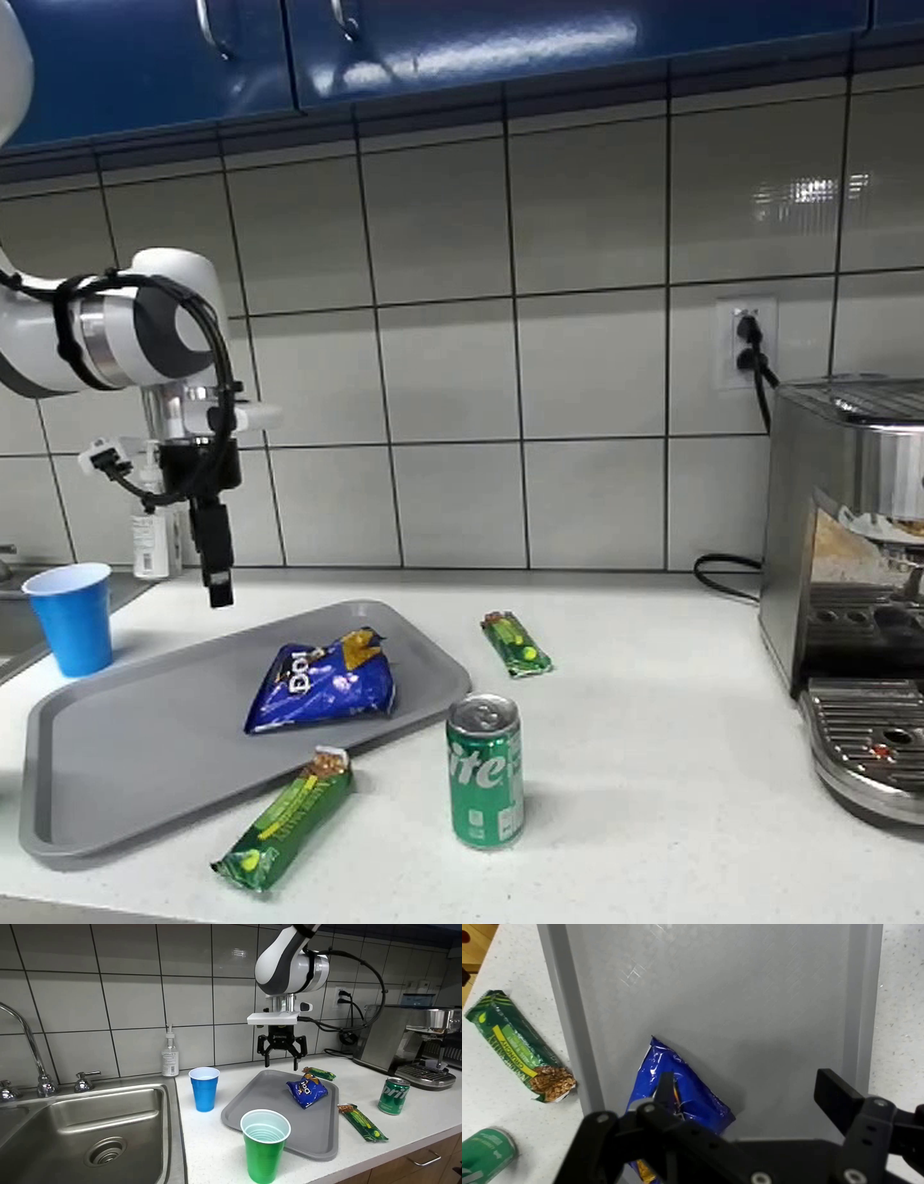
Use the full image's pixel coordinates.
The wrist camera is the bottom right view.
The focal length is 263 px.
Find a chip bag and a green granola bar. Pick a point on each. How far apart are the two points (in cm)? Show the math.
Chip bag: at (696, 1101), depth ≈ 24.7 cm
Green granola bar: at (508, 1039), depth ≈ 28.0 cm
Offset in the image plane ≈ 20.8 cm
Depth offset = 28.0 - 24.7 = 3.3 cm
Total distance = sqrt(offset in the image plane^2 + depth offset^2) = sqrt(20.8^2 + 3.3^2) = 21.1 cm
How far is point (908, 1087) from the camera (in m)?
0.273
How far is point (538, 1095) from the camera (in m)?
0.295
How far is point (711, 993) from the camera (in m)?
0.264
